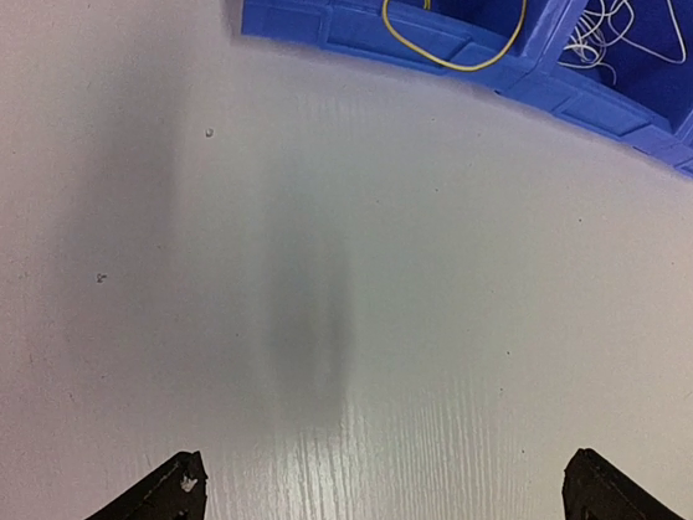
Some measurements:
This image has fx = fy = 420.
To grasp the divided blue plastic bin located at [663, 104], the jaws have to slide right.
The approach-axis offset between the TCP and the divided blue plastic bin located at [663, 104] is 22.3 centimeters.
